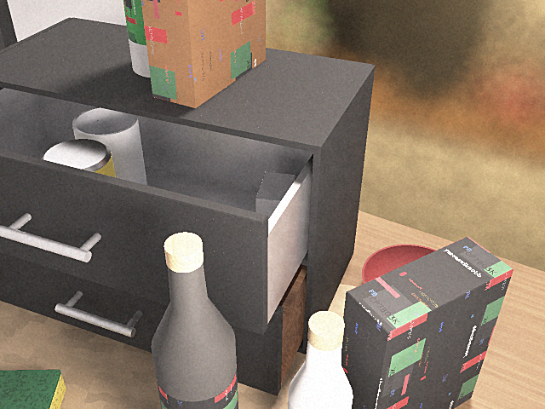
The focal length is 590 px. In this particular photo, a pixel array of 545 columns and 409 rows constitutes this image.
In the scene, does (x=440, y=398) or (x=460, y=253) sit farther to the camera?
(x=440, y=398)

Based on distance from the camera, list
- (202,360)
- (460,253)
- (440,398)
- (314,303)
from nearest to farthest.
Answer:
(202,360) → (460,253) → (440,398) → (314,303)

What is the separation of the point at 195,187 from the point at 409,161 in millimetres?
506

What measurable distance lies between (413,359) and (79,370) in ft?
1.368

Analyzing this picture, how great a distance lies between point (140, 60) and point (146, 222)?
0.795 ft

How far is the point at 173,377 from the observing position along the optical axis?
0.512 metres

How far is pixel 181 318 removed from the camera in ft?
1.625

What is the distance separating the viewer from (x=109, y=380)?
726mm

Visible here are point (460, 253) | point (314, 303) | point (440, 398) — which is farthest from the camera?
point (314, 303)

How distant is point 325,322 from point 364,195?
2.469 feet

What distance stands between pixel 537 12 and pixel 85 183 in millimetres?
713

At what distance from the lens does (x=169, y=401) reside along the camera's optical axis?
21.19 inches

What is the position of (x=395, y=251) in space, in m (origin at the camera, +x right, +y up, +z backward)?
(0.185, -0.071, -0.887)

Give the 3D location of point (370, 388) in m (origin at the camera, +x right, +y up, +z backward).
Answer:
(0.096, -0.180, -0.577)

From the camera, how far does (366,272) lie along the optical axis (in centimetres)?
84.9

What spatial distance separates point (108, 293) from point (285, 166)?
26.5cm

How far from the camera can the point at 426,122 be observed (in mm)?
1069

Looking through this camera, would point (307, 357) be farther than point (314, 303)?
No

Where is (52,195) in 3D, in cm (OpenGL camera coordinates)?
(-21.7, 0.9, -58.2)

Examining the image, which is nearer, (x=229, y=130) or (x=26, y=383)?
(x=229, y=130)

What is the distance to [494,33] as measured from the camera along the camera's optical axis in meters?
0.931

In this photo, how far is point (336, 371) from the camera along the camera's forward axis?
0.514 m

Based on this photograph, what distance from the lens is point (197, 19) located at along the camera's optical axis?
23.58 inches
